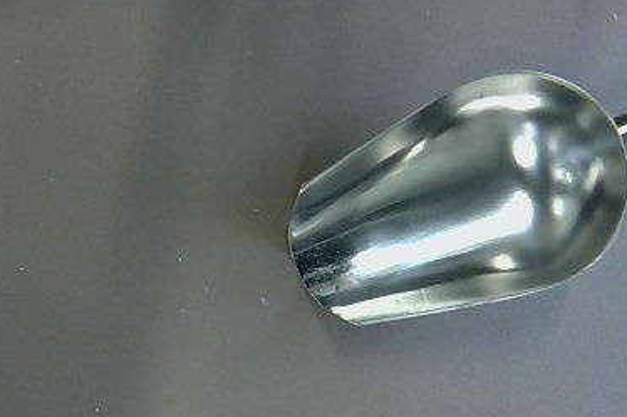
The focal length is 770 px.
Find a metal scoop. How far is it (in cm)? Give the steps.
Position in the image: (488, 198)
Endpoints: (512, 74), (553, 283)
Span in pixels = √((553 - 512)² + (283 - 74)²) = 213 px
True span ≈ 9.2 cm
Depth = focal length × true span / span in pixels = 770 × 9.2 / 213 = 33.3 cm
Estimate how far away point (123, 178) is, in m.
0.37
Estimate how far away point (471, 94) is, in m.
0.34
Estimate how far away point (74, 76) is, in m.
0.37
